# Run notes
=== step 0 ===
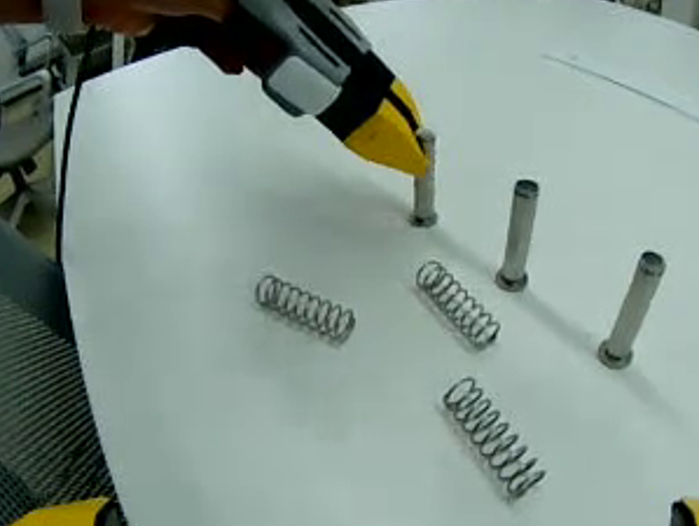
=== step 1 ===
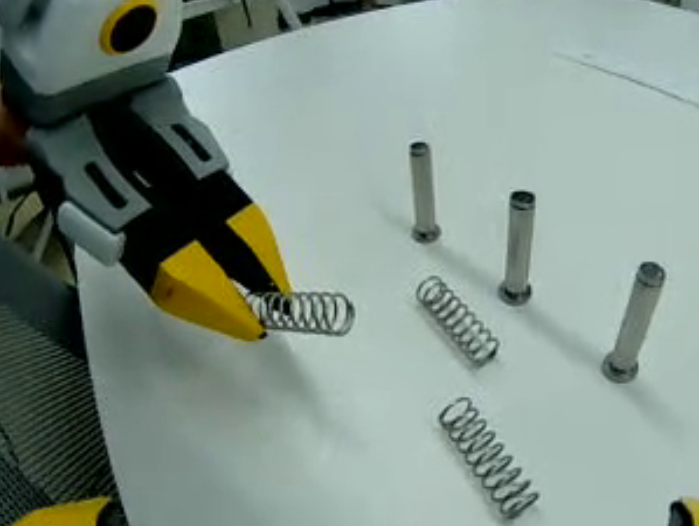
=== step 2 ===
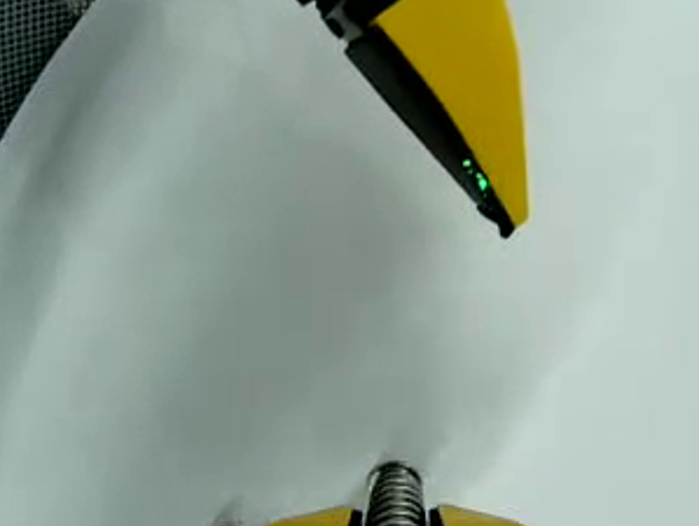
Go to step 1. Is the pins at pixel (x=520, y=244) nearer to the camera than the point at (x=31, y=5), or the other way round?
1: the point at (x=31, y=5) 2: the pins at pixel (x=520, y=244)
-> 1
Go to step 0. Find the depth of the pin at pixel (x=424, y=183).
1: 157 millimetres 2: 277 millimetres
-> 2
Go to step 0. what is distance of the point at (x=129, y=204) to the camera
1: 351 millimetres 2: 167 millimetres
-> 1
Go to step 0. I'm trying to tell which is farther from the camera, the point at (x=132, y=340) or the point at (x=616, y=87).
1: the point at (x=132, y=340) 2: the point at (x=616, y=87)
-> 2
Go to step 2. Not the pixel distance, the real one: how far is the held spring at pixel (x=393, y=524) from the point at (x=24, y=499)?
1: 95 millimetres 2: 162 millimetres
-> 2
